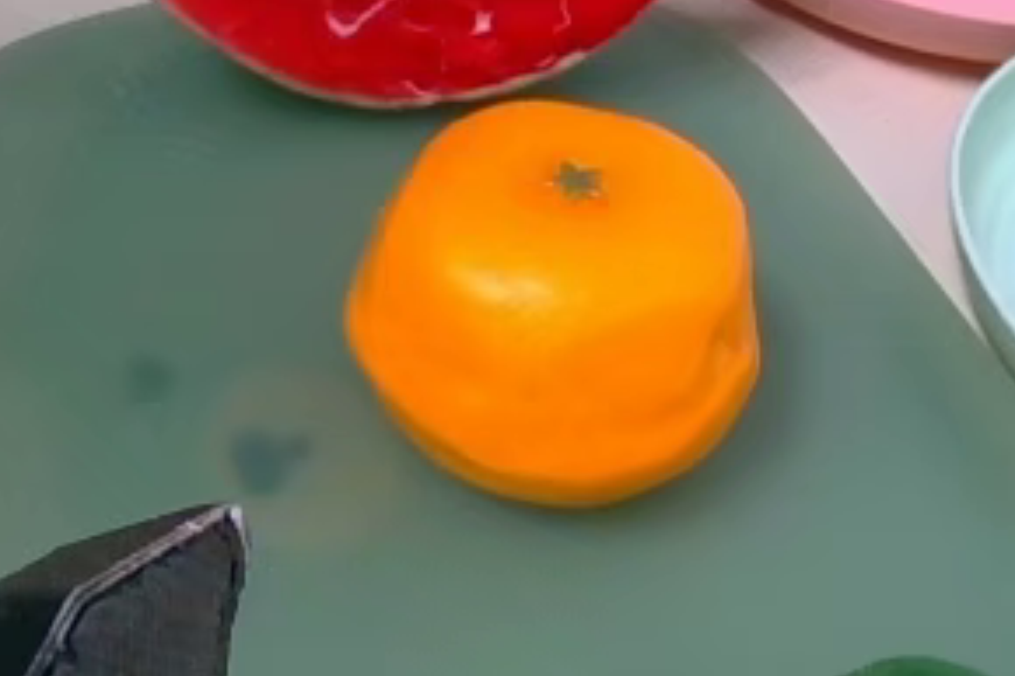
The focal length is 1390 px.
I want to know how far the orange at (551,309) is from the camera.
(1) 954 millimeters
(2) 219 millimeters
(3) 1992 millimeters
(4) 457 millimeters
2
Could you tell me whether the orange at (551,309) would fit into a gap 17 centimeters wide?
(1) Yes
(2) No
1
